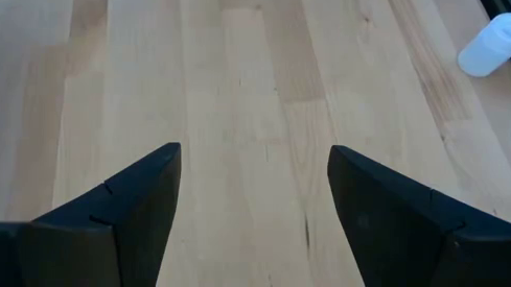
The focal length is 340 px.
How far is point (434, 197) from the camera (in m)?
0.069
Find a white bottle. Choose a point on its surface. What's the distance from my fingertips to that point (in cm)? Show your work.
Where the fingertips would meet: at (256, 161), depth ≈ 11.0 cm
White bottle: at (493, 44), depth ≈ 29.0 cm
Ahead = object depth − fingertip depth = 29.0 − 11.0 = 18.0 cm
Right of the fingertips ≈ 22.3 cm
Down from the fingertips ≈ -7.0 cm
Straight-line distance = √(ahead² + right² + down²) = √(18.0² + 22.3² + (-7.0)²) = 29.5 cm
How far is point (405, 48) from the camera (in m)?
0.353
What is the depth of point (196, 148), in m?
0.336
